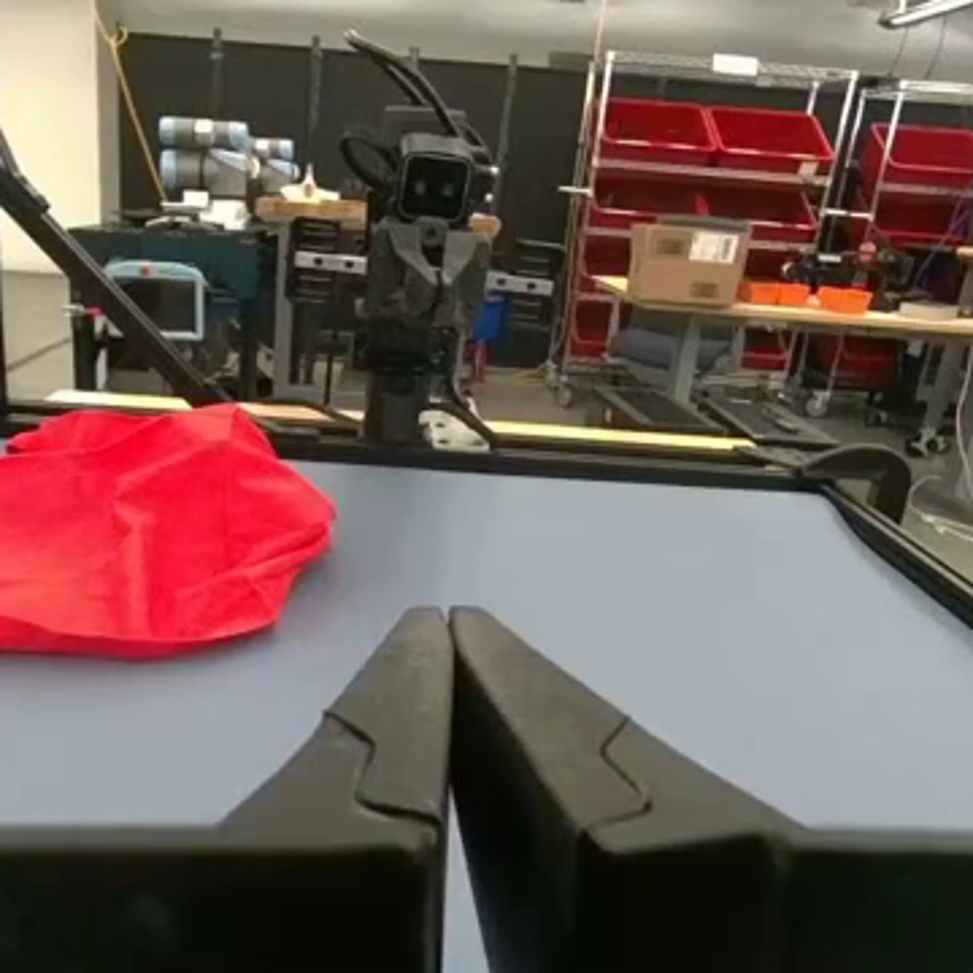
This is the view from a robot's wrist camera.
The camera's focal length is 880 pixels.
Prompt: Would the test x > width / 2 evaluate to true for the red cloth at (114, 541)?
Response: no

Prompt: Should the operator aim the camera further left or right to push the red cloth at (114, 541) out of the frame sooner?
Response: right

